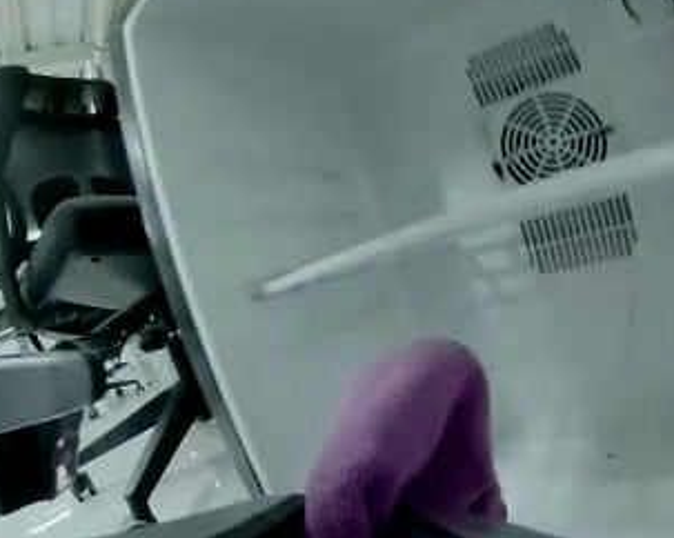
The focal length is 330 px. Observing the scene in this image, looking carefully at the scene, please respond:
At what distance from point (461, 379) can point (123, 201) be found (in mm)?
415

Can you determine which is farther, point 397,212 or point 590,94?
point 397,212

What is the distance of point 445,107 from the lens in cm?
27.7

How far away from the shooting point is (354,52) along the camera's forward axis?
29.7cm

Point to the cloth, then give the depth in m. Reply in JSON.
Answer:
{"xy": [374, 514], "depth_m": 0.077}

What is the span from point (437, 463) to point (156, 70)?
0.26 metres

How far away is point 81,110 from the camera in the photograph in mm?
818

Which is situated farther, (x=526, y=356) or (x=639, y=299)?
(x=526, y=356)

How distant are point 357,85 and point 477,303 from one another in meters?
0.24

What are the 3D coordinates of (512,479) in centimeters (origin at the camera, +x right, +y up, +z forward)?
(17.0, -19.5, 25.7)

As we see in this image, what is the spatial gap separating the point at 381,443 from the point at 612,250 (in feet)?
0.82

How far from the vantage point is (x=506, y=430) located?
275 mm

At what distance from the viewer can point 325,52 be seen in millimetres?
293

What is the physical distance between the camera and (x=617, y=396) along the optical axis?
0.22 metres

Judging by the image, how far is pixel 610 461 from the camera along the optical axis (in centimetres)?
21.4

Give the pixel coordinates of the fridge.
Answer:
[294, 116]

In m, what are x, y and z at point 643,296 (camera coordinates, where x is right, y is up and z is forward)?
(0.236, -0.012, 0.205)

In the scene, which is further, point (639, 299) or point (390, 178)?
point (390, 178)

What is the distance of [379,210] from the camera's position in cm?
32.9
